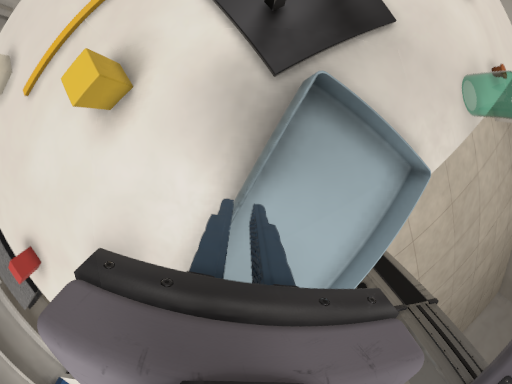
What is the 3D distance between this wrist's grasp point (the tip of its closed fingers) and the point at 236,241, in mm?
91

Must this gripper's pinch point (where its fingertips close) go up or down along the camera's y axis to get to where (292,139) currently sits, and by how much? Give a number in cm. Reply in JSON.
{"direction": "up", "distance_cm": 8.4}

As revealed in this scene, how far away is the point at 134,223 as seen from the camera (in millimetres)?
278

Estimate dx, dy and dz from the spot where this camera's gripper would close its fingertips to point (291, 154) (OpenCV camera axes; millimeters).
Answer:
(58, -66, 45)

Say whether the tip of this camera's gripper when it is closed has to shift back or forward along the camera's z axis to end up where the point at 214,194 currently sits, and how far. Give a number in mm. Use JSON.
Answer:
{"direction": "forward", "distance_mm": 65}

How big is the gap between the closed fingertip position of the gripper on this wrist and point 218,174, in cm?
8.0

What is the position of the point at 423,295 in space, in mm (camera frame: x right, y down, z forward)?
(491, 303, 422)

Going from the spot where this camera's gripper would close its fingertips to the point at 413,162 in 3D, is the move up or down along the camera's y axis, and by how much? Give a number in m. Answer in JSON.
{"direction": "up", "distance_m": 0.064}

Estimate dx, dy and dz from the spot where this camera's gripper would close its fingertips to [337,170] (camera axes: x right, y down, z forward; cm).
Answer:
(12.2, -4.9, 5.6)

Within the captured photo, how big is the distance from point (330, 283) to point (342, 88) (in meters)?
0.301

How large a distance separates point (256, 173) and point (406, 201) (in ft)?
0.751

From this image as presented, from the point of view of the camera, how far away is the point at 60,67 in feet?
0.648

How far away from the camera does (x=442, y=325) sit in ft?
0.988

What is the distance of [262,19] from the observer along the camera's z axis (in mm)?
201

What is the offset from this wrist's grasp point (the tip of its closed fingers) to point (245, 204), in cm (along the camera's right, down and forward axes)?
(0.1, -0.4, 6.1)

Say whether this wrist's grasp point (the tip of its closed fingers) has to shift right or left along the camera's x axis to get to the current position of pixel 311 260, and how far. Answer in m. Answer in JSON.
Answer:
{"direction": "right", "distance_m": 0.100}

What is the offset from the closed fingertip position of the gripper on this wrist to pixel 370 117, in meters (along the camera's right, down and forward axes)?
(0.152, -0.110, 0.009)

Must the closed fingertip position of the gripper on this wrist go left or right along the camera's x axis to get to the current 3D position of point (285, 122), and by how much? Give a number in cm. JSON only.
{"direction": "right", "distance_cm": 4.4}

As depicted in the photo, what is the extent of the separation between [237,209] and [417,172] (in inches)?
10.70

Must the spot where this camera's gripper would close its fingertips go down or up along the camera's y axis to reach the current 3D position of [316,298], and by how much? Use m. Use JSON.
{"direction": "down", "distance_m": 0.021}
